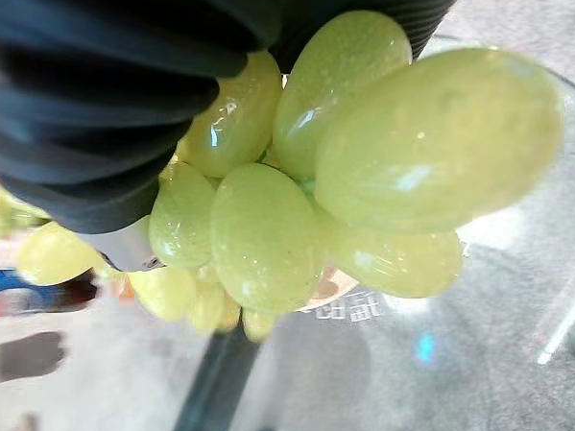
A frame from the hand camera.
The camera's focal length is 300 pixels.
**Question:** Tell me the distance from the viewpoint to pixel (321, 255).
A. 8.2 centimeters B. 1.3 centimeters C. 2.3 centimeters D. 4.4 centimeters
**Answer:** A

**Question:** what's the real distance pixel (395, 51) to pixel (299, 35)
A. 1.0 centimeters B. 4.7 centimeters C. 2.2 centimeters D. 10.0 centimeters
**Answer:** C

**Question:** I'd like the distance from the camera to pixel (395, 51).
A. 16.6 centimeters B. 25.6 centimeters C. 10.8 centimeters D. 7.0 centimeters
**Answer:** D

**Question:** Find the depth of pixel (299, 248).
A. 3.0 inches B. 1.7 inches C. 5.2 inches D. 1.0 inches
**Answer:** A

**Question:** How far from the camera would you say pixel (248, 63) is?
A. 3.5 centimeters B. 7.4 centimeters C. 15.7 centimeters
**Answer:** B

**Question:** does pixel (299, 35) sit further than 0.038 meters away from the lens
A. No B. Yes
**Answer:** B

